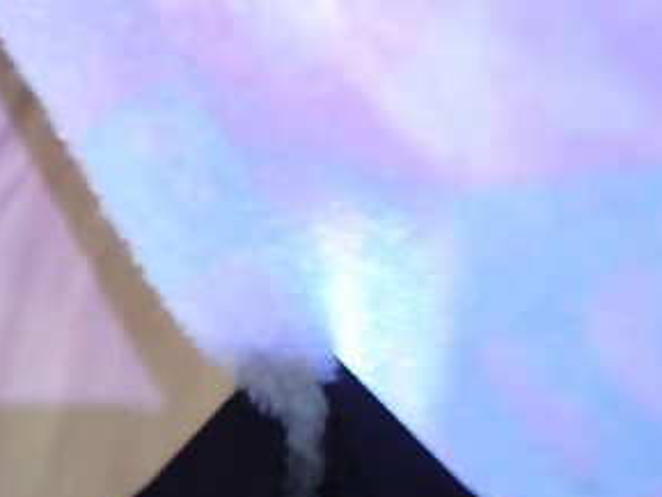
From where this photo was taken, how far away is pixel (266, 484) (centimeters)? 10.0 centimeters
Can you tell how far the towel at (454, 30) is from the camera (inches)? 9.1 inches
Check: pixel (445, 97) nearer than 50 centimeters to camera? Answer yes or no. yes
